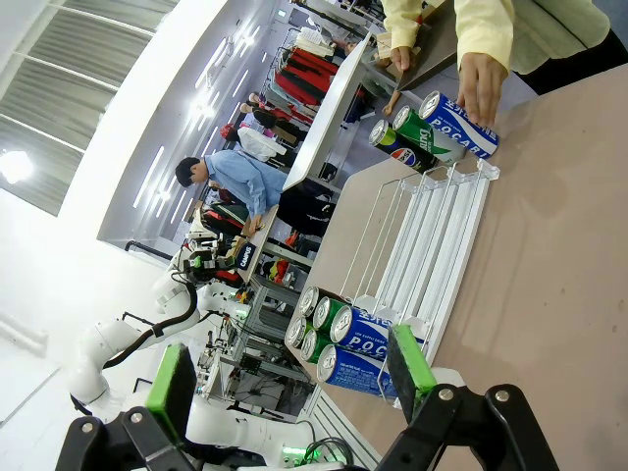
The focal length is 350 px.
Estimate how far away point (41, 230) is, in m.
3.353
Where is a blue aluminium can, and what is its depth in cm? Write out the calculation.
Pixel: (358, 331)
Endpoints: (355, 350), (367, 313)
Size in pixels = √((367 - 355)² + (350 - 313)²) = 39 px
Actual size ≈ 5.2 cm
Depth = focal length × actual size / size in pixels = 350 × 5.2 / 39 = 46.7 cm
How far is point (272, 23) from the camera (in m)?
5.035
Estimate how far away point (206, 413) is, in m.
0.828
